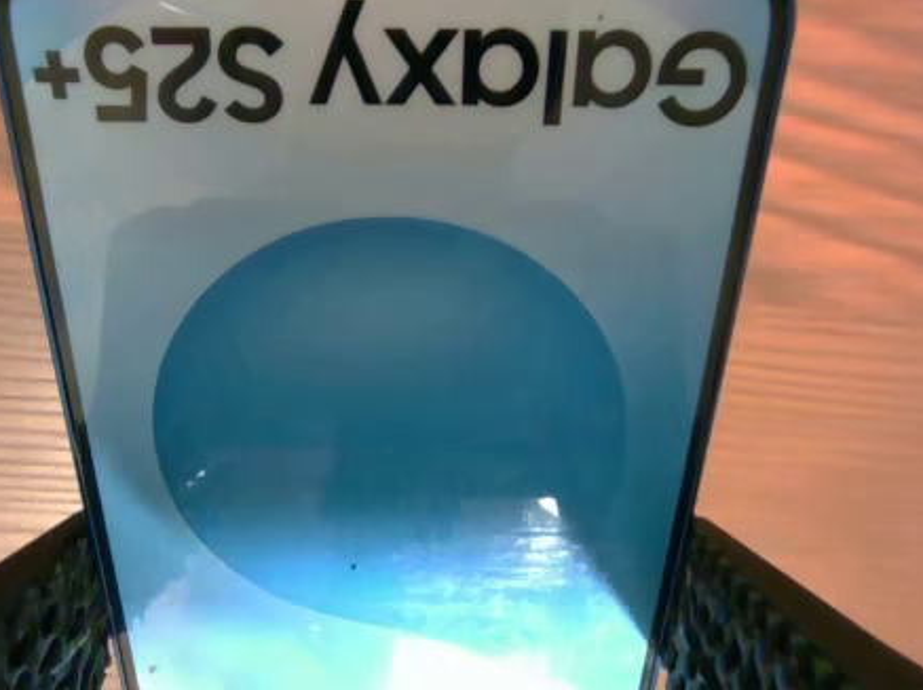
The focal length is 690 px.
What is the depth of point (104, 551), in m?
0.087
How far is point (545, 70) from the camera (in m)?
0.065
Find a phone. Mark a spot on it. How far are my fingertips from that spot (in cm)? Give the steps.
Where the fingertips would meet: pixel (390, 554), depth ~ 9.5 cm
Phone: pixel (389, 150), depth ~ 6.8 cm
Ahead = object depth - fingertip depth = 6.8 - 9.5 = -2.7 cm
Right of the fingertips ~ 0.0 cm
Down from the fingertips ~ -5.0 cm
Total distance = sqrt(ahead**2 + right**2 + down**2) = sqrt((-2.7)**2 + 0.0**2 + (-5.0)**2) = 5.7 cm
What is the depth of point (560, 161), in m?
0.068
